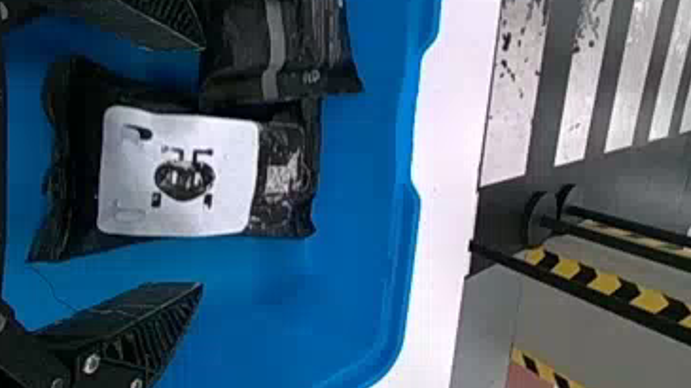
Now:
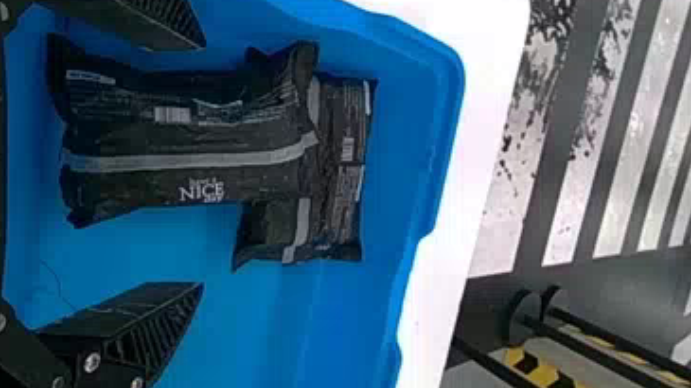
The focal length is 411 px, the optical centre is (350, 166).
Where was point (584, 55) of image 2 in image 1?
out of view
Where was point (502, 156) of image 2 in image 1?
[503, 56]
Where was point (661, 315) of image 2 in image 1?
[675, 200]
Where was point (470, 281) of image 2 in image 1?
[483, 188]
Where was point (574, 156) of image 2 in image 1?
[578, 47]
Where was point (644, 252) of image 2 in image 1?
[656, 141]
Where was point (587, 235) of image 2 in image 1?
[598, 130]
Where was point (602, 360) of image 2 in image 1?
[624, 246]
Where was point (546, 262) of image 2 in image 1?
[558, 161]
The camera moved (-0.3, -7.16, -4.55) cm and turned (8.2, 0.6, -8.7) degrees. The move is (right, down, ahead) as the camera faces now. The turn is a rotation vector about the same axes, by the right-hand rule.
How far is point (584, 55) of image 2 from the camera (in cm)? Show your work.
In image 1: out of view, so can't triangulate
Depth by eye ≈ 211.7 cm
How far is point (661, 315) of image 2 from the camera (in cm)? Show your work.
In image 1: (675, 200)
Lens distortion: small
With the camera's turn undone = (675, 200) rotated by (-8.2, -0.6, 8.7) degrees = (664, 310)
Disparity in y = 310 - 315 = -5 px, too small to triangulate
Depth by eye ≈ 437.4 cm
